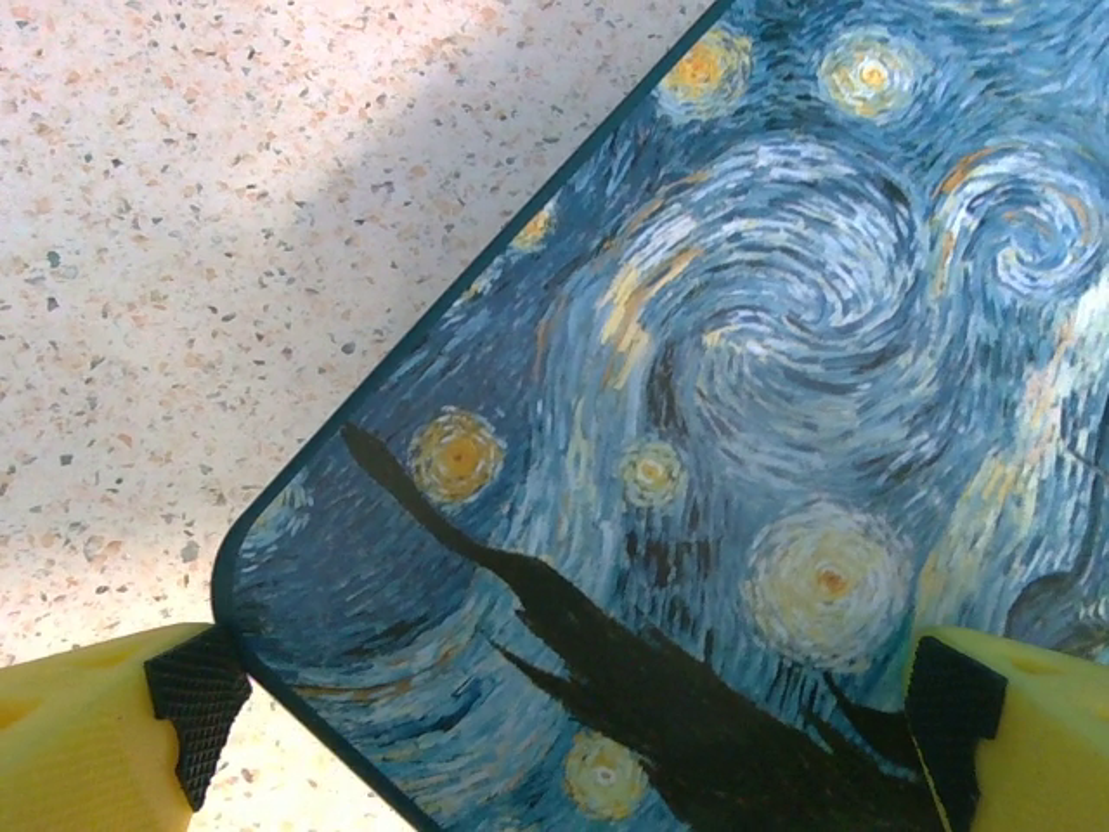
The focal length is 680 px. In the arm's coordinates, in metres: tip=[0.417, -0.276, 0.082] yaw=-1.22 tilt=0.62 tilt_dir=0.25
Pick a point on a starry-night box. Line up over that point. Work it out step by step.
Starry-night box: at (745, 345)
Where the gripper would land: (562, 660)
Offset right in the picture ≈ 0.026 m
Offset up in the picture ≈ 0.045 m
Picture right, in the arm's axes = (cos(yaw), sin(yaw)) = (cos(-1.22), sin(-1.22)) = (0.344, -0.939)
Picture up, in the arm's axes = (-sin(yaw), cos(yaw)) = (0.939, 0.344)
Move = offset right × picture right + offset up × picture up = 0.026 × (0.344, -0.939) + 0.045 × (0.939, 0.344) = (0.051, -0.009) m
Goal = tip + move = (0.417, -0.276) + (0.051, -0.009) = (0.468, -0.285) m
Length of the move = √(0.051² + (-0.009)²) = 0.052 m
Lined up before moving (within 0.02 m)? 0.052 ≥ 0.02, so no
